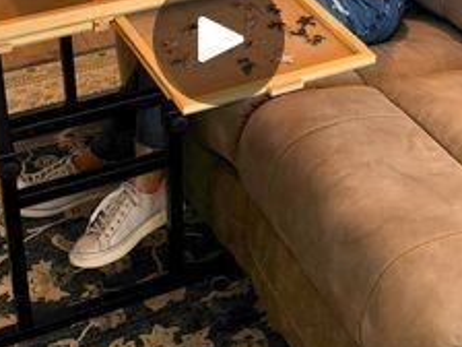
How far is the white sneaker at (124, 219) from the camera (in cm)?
188.8
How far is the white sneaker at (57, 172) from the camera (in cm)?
213.9
